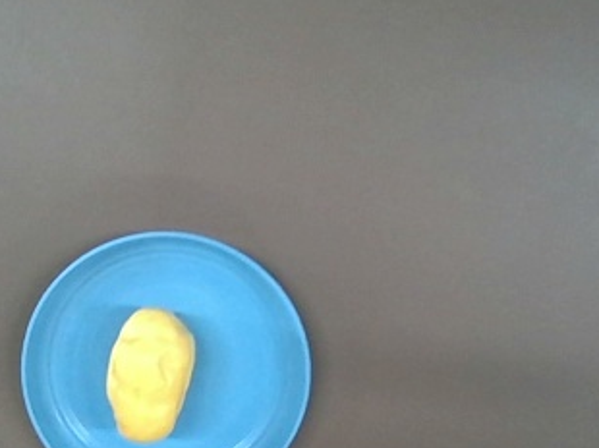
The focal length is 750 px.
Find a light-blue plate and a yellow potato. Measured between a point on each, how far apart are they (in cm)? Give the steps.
Light-blue plate: at (246, 402), depth ≈ 53.3 cm
Yellow potato: at (151, 354), depth ≈ 47.4 cm
Difference across the image ≈ 7.1 cm
Depth difference = 53.3 - 47.4 = 5.9 cm
Total distance = √(difference across the image² + depth difference²) = √(7.1² + 5.9²) = 9.2 cm
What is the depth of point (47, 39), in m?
0.492
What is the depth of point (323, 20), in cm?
49.1
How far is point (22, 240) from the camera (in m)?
0.517
